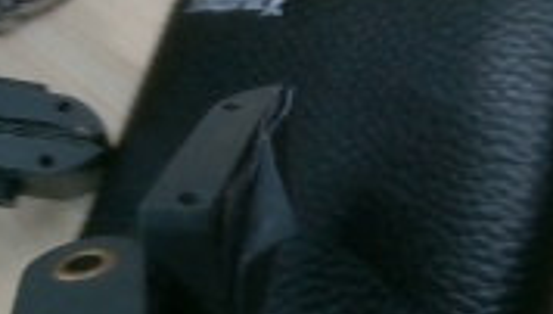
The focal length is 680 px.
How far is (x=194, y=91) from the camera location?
0.154 metres

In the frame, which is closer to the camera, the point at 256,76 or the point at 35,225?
the point at 256,76

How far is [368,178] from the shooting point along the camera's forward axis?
0.385 ft

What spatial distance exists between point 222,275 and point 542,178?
53 millimetres

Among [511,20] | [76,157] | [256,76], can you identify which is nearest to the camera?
[511,20]

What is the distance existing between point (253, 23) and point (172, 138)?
0.030 metres

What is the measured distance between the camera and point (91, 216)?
0.543 feet

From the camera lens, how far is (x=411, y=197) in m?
0.111

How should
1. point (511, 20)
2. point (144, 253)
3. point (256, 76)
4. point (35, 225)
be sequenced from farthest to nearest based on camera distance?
1. point (35, 225)
2. point (256, 76)
3. point (511, 20)
4. point (144, 253)

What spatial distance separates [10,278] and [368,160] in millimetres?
118

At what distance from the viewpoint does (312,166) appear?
12.6 cm

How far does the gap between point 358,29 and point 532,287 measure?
5.9cm

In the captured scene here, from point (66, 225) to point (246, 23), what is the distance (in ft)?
0.249

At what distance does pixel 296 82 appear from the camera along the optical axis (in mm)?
135

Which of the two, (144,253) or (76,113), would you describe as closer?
(144,253)

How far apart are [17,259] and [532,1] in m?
0.151

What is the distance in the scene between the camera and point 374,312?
10.9cm

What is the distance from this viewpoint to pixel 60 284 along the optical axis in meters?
0.068

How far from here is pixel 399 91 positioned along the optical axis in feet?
0.389

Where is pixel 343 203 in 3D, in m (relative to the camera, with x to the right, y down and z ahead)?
(0.012, 0.008, 0.119)

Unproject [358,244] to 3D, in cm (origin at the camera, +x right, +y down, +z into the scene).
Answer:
(1.4, 1.4, 11.5)

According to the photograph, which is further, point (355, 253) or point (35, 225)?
point (35, 225)

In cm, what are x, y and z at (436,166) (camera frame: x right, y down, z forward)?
(2.6, 0.2, 10.9)
